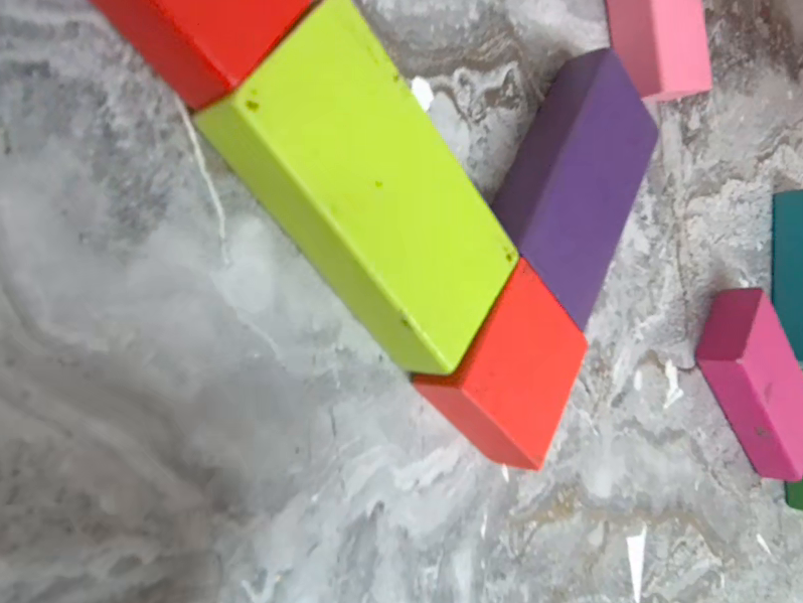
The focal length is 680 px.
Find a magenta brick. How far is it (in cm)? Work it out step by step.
Location: (744, 352)
Edges: (717, 295), (801, 476)
Size in pixels = sqrt((801 - 717)**2 + (476 - 295)**2) = 200 px
True size ~ 6.4 cm
Distance from the camera = focal length * true size / size in pixels = 680 * 6.4 / 200 = 21.8 cm
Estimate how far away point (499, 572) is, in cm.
14.9
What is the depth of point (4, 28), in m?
0.092
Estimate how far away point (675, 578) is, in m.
0.198
